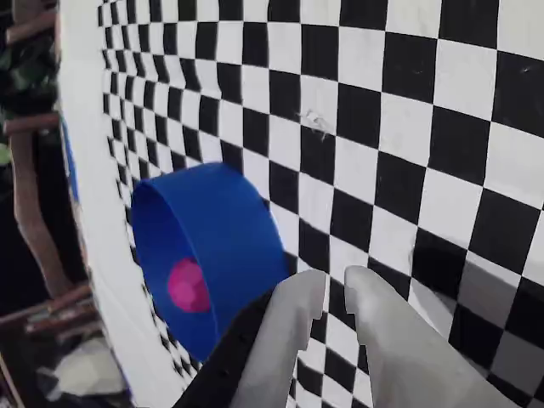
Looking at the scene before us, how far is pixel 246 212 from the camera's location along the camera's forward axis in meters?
0.207

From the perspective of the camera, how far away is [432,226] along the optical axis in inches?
5.69

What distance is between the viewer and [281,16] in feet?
0.559

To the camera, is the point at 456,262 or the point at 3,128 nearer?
the point at 456,262

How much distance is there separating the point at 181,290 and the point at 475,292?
0.160m

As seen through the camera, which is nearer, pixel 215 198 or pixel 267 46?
pixel 267 46

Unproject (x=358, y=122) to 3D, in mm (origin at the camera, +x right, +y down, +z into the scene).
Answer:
(18, -26, 157)

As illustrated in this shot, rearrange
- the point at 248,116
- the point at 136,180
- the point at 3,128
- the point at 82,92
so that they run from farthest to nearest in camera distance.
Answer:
the point at 3,128 > the point at 82,92 > the point at 136,180 > the point at 248,116

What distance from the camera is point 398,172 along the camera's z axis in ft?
0.491

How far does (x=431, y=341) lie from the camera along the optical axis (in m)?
0.083

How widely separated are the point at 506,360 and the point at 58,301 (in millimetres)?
791

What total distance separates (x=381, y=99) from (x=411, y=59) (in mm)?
19

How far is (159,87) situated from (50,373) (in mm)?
1218

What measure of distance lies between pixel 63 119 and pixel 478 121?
0.552 meters

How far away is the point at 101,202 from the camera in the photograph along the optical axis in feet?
1.493

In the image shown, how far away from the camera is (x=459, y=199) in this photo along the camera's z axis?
134 millimetres

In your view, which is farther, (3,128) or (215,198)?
(3,128)

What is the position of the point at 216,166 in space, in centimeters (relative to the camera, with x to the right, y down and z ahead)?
(-4.4, -1.7, 22.8)

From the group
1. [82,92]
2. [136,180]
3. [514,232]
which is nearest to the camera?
[514,232]

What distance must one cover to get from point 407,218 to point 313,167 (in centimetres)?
4.6

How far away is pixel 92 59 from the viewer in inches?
14.69

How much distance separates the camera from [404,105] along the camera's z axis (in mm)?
140

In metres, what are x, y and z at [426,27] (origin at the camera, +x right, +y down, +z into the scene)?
(0.035, -0.051, 0.125)
